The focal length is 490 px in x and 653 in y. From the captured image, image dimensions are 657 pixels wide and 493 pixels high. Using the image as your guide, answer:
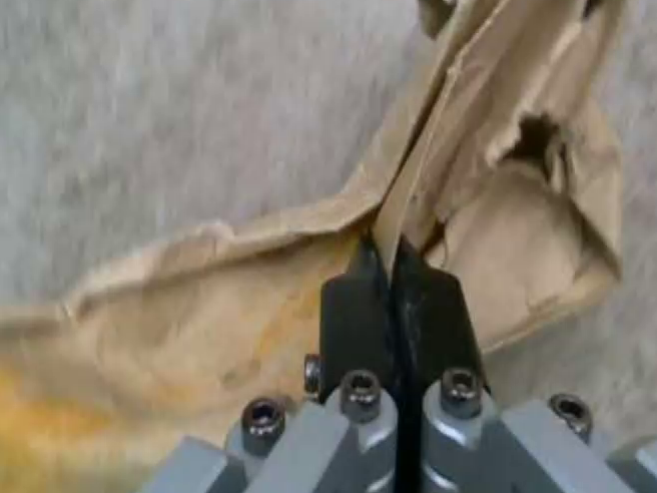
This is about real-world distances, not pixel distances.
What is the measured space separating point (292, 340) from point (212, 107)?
0.233 ft

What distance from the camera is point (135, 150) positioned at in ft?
0.54

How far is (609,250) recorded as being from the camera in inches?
5.44

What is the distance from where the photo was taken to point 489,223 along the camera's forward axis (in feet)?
0.47

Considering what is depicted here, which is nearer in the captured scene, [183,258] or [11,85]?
[183,258]

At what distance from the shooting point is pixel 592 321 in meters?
0.15

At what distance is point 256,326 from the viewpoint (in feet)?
0.46

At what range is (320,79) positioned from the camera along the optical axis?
0.17 meters

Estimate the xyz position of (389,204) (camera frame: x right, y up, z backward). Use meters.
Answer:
(0.017, 0.008, -0.133)

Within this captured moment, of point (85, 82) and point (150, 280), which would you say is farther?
point (85, 82)

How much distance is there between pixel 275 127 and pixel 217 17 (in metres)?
0.04

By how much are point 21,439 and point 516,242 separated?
127mm

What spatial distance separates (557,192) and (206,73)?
12.0cm

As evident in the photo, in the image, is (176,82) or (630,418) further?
(176,82)

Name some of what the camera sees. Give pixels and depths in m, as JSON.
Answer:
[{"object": "crumpled tan paper", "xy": [255, 325], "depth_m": 0.140}]

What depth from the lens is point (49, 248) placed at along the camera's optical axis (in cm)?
15.5

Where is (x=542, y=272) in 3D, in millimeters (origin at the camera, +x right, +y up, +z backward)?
(62, -6, -139)

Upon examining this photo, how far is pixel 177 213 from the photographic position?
15.8 cm
